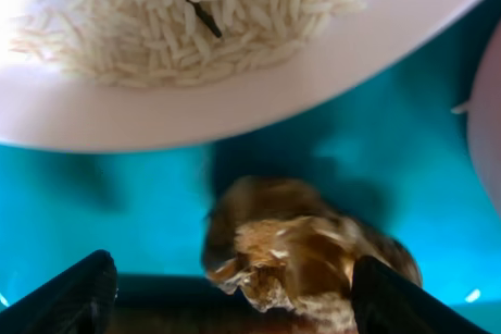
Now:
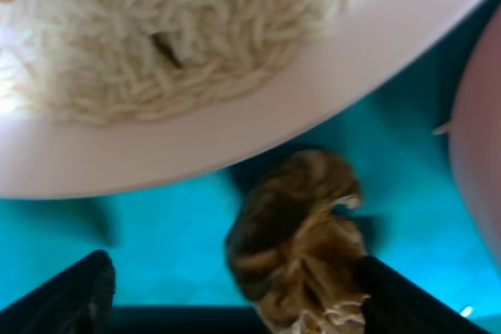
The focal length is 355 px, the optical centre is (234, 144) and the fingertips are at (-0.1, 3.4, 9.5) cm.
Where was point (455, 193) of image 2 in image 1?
[472, 171]
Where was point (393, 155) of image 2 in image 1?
[411, 130]
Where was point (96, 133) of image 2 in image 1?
[136, 96]
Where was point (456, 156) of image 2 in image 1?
[474, 135]
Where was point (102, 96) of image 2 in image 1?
[144, 61]
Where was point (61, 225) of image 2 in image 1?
[77, 188]
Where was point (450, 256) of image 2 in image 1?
[463, 234]
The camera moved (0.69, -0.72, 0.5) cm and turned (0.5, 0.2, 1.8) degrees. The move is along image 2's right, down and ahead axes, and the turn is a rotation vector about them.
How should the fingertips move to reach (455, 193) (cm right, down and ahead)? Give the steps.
Same point in image 1: (472, 171)
Lens distortion: small
Without the rotation = (472, 171) rotated by (-0.5, -0.2, -1.8) degrees = (471, 167)
Shift in y = 167 - 193 = -26 px
Pixels from centre = 167 - 144 = 23 px
Depth = (focal length * move down - pixels from centre * move ahead) / shift = (355 * (-0.72) - 23 * 0.5) / (-26) = (-255.6 - 11.5) / (-26) = -267.1 / (-26) = 10.3 cm
Right of the camera = (x - centre x) * depth / focal length = (455 - 234) * 10.3 / 355 = 6.4 cm
Down from the camera = (y - centre y) * depth / focal length = (193 - 144) * 10.3 / 355 = 1.4 cm
Offset = (right, down, depth) - fingertips = (6.4, 1.4, 10.3) - (-0.1, 3.4, 9.5) = (6.5, -2.0, 0.8) cm
Would closing now pinch that exact spot? no
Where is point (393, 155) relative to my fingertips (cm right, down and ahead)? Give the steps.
Same point in image 1: (411, 130)
Lens distortion: small
Without the rotation = (411, 130) rotated by (-0.5, -0.2, -1.8) degrees = (409, 128)
Shift in y = 128 - 155 = -27 px
Pixels from centre = 128 - 144 = -16 px
Depth = (focal length * move down - pixels from centre * move ahead) / shift = (355 * (-0.72) - (-16) * 0.5) / (-27) = (-255.6 - (-8)) / (-27) = -247.6 / (-27) = 9.2 cm
Right of the camera = (x - centre x) * depth / focal length = (393 - 234) * 9.2 / 355 = 4.1 cm
Down from the camera = (y - centre y) * depth / focal length = (155 - 144) * 9.2 / 355 = 0.3 cm
Offset = (right, down, depth) - fingertips = (4.1, 0.3, 9.2) - (-0.1, 3.4, 9.5) = (4.2, -3.1, -0.3) cm
Would closing now pinch that exact spot? no
